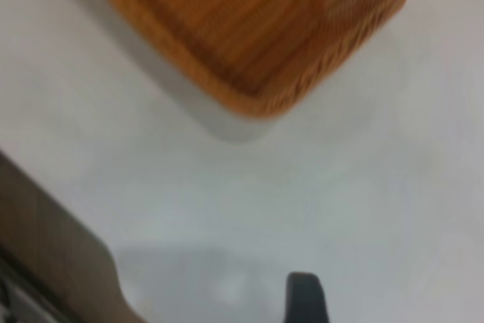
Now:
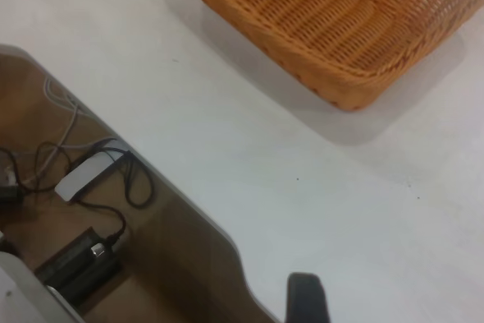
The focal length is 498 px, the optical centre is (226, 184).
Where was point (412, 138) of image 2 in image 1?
[297, 137]
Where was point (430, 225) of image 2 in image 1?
[301, 231]
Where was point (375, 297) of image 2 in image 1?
[243, 302]
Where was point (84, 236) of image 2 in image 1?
out of view
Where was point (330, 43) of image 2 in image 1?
[226, 15]
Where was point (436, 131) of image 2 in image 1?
[321, 130]
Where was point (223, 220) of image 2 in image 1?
[99, 226]
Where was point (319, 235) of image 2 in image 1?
[197, 242]
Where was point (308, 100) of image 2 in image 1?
[197, 85]
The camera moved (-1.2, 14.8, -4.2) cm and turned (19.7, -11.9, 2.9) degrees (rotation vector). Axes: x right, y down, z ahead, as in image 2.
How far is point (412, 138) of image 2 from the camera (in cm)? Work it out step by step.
In image 1: (297, 137)
Lens distortion: small
Without the rotation = (297, 137) rotated by (-19.7, 11.9, -2.9) degrees = (414, 307)
Shift in y = 307 - 138 = 169 px
Pixels from centre = 307 - 184 = 123 px
Depth = (focal length * move down - pixels from centre * move ahead) / shift = (498 * 14.8 - 123 * (-4.2)) / 169 = (7370.4 - (-516.6)) / 169 = 7887 / 169 = 46.7 cm
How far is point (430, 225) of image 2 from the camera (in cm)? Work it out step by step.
In image 1: (301, 231)
Lens distortion: small
Without the rotation = (301, 231) rotated by (-19.7, 11.9, -2.9) degrees = (434, 419)
Shift in y = 419 - 225 = 194 px
Pixels from centre = 419 - 184 = 235 px
Depth = (focal length * move down - pixels from centre * move ahead) / shift = (498 * 14.8 - 235 * (-4.2)) / 194 = (7370.4 - (-987)) / 194 = 8357.4 / 194 = 43.1 cm
